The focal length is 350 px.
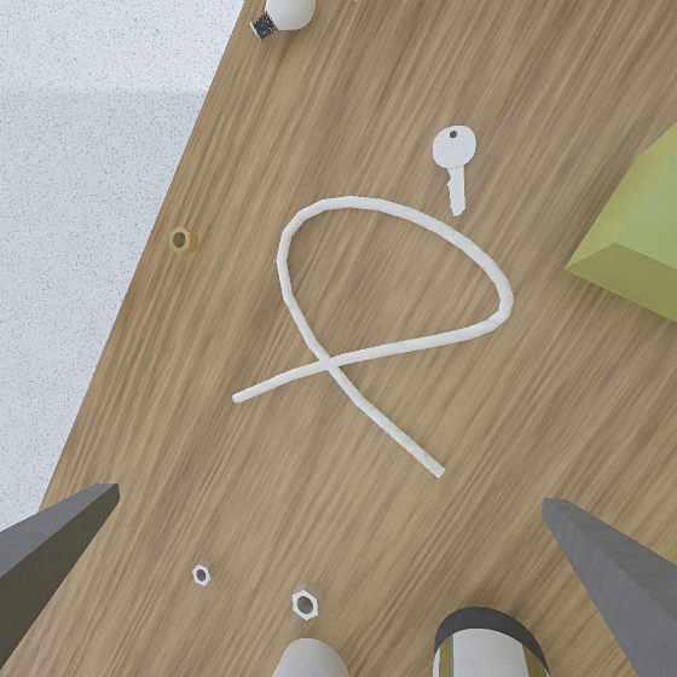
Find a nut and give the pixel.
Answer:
[304,605]

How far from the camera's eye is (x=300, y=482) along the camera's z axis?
22.3cm

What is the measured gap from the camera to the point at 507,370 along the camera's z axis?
0.609 ft

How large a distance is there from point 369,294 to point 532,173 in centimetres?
10.3

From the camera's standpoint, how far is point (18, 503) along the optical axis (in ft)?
4.541

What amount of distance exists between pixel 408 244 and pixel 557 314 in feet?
0.278

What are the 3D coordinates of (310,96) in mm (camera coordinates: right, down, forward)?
(-17, -147, 214)

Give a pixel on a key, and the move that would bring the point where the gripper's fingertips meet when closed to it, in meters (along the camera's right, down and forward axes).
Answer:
(455, 161), offset (0.064, -0.131, 0.106)

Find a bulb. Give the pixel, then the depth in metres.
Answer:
(283,16), 0.200 metres

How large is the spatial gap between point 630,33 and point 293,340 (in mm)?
226

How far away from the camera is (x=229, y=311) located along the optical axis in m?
0.235

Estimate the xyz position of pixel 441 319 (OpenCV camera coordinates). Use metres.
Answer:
(0.057, -0.010, 0.195)

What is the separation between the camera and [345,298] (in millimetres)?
211

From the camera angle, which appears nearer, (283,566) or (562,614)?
(562,614)

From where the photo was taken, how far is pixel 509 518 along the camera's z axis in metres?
0.187

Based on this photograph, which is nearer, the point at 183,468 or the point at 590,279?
the point at 590,279

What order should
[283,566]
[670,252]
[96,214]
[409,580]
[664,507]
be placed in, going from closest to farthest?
[670,252] → [664,507] → [409,580] → [283,566] → [96,214]

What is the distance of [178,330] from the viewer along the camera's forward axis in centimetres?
24.8

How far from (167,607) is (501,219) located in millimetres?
339

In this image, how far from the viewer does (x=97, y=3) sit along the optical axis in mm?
1202
